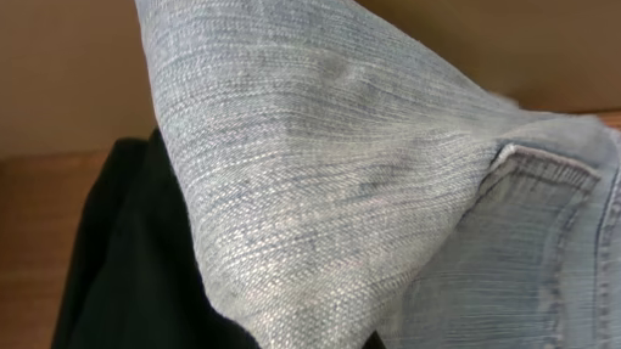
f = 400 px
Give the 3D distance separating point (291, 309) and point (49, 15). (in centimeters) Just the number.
21.4

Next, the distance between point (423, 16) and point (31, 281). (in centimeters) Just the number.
35.9

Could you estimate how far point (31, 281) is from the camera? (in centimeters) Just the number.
33.2

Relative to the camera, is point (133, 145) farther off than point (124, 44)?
yes

